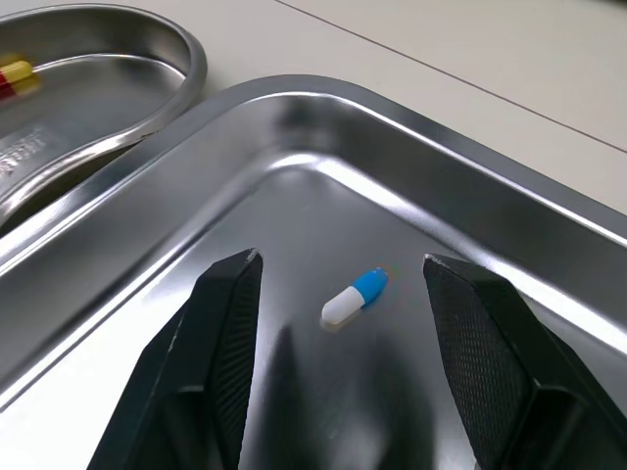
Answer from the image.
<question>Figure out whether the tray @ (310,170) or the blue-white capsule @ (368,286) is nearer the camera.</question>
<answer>The blue-white capsule</answer>
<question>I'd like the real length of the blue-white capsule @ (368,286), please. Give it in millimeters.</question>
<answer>27 mm</answer>
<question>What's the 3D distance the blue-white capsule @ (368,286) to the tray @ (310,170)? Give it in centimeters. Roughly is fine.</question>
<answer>6 cm</answer>
